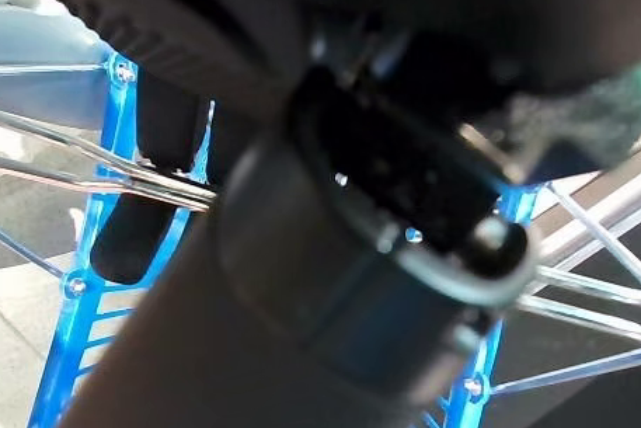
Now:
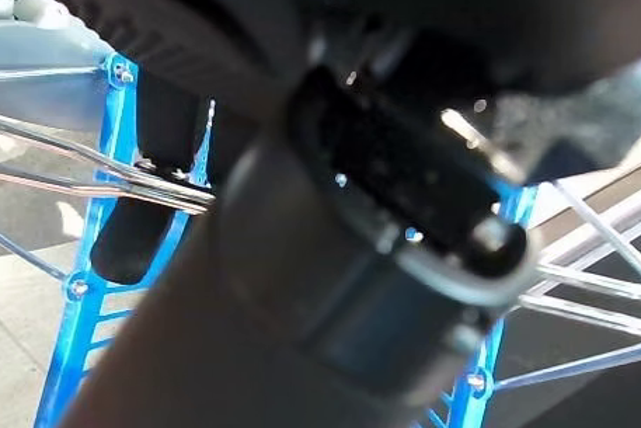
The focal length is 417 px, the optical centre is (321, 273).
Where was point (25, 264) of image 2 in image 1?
[40, 272]
